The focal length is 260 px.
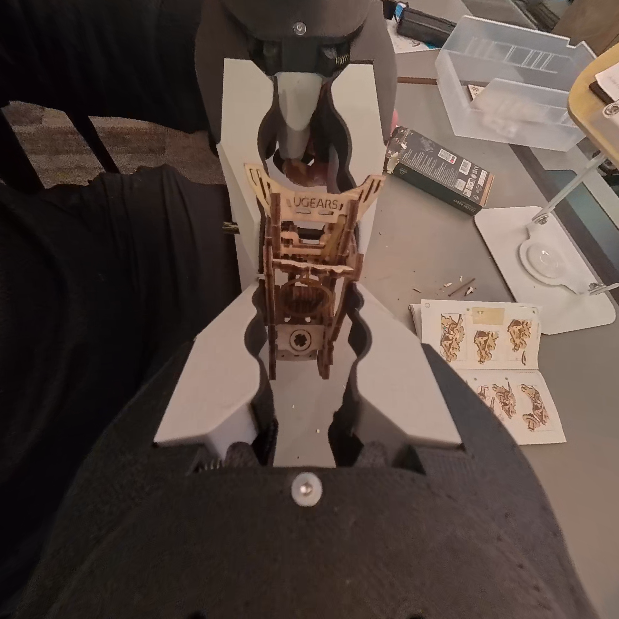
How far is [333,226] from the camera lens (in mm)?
119

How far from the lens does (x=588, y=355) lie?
1.193 ft

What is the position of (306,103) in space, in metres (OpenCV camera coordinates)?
(-0.002, -0.123, 0.154)

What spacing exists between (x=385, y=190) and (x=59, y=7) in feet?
1.298

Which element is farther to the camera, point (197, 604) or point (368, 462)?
point (368, 462)

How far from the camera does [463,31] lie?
0.522 metres

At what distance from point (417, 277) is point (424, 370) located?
324 mm

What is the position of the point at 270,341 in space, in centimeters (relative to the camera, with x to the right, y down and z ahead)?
(-2.2, 1.8, 14.2)

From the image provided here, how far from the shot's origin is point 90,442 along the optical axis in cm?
22.5

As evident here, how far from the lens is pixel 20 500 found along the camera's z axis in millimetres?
181

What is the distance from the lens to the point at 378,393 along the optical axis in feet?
0.239

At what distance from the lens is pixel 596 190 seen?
516mm

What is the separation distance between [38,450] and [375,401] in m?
0.242

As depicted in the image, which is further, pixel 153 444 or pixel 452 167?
pixel 452 167

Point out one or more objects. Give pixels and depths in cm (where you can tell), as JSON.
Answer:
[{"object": "plate", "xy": [314, 201], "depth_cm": 11.0}, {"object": "clear bin", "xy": [509, 87]}, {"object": "black box", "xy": [438, 171], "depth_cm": 42.9}, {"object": "model", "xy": [301, 268], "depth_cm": 11.7}, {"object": "open instruction booklet", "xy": [482, 362], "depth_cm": 33.2}]

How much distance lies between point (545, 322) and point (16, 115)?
2.171 m

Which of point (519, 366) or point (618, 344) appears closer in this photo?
point (519, 366)

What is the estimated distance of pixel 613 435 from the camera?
1.058 feet
